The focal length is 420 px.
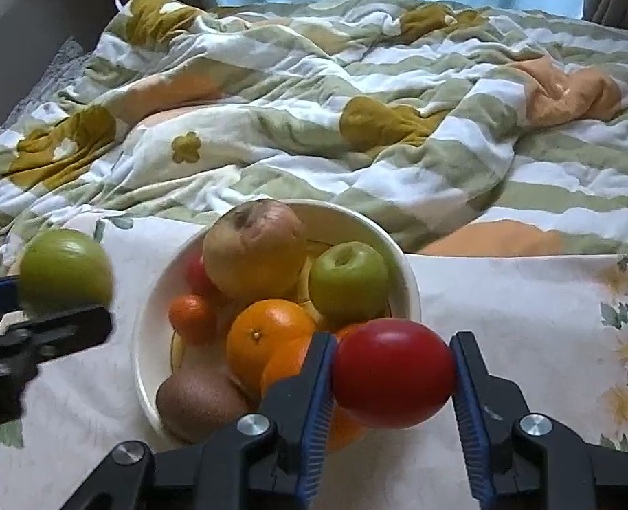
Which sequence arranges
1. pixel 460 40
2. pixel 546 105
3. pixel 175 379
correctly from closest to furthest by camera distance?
pixel 175 379 → pixel 546 105 → pixel 460 40

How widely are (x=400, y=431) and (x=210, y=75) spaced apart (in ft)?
2.738

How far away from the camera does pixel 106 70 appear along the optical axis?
0.984 meters

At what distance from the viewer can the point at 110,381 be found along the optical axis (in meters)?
0.304

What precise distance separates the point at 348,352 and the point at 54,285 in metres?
0.138

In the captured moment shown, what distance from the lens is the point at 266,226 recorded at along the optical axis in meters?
0.266

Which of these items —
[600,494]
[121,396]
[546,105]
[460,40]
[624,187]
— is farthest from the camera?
[460,40]

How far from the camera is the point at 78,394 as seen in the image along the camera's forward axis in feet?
0.994

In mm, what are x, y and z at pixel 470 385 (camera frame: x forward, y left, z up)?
(89, -35, -30)

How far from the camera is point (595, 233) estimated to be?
42.6 cm

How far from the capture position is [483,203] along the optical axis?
0.548 m

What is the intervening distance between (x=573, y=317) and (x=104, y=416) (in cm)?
35.2

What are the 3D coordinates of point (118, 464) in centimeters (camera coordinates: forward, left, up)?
(6.7, 3.9, -3.9)

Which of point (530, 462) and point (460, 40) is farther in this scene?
point (460, 40)

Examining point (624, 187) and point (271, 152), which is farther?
point (271, 152)

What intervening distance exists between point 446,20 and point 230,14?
674 millimetres

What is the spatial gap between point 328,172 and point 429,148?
0.185 m

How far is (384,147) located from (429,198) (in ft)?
0.561

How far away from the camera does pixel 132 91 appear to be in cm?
87.1

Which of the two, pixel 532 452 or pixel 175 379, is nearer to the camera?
pixel 532 452

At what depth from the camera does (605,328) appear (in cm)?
22.9

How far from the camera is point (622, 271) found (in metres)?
0.250

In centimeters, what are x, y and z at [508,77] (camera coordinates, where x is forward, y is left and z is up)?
(63.6, -33.2, 31.4)
